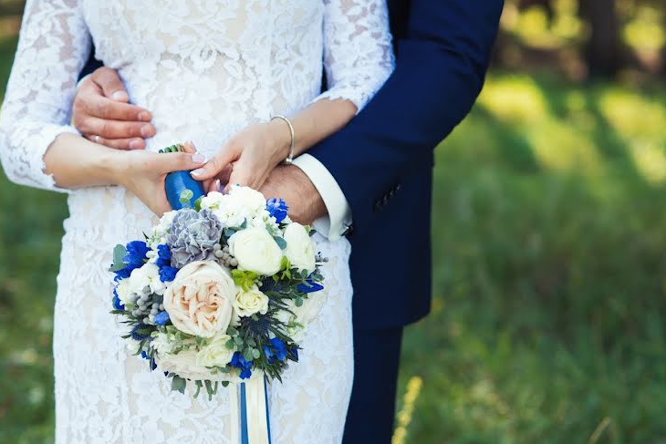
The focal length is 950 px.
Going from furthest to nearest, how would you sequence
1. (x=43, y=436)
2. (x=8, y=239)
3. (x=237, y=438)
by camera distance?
(x=8, y=239) > (x=43, y=436) > (x=237, y=438)

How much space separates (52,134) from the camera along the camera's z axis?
2037 millimetres

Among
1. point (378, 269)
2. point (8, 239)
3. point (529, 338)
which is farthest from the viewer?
point (8, 239)

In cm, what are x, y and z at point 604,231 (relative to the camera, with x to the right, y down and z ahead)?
(167, 6, 592)

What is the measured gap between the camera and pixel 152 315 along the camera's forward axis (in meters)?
1.62

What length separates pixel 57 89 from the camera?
2.12 metres

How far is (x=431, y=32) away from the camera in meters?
2.09

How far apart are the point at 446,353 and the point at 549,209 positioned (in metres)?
1.96

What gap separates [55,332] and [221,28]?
2.53 ft

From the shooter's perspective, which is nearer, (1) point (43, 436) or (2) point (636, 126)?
(1) point (43, 436)

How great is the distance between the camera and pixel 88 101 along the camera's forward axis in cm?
201

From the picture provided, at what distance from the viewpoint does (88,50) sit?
2.17 m

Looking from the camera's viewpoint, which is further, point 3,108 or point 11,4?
point 11,4

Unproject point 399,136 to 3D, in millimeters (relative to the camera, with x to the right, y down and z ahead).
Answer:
(139, -181, 2013)

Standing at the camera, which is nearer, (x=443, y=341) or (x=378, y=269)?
(x=378, y=269)

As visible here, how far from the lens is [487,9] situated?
6.90 ft

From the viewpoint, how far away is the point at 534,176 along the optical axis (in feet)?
25.0

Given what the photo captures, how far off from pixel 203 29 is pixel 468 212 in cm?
447

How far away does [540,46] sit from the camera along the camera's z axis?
18162mm

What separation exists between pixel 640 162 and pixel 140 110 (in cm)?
672

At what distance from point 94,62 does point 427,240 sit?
93 cm

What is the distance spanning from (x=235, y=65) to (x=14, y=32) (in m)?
15.7

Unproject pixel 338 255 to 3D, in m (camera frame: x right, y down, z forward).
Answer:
(0.01, 0.07, 2.07)
